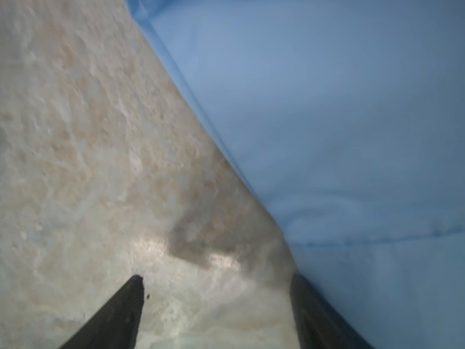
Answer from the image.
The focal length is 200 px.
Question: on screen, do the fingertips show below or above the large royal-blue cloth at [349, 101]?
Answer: Below

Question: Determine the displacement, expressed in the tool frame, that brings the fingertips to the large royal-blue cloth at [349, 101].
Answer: 5.6 centimetres to the right, 7.6 centimetres up, 2.3 centimetres forward

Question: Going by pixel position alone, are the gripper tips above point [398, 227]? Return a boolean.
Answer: False

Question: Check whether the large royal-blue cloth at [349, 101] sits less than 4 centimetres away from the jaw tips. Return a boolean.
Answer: False

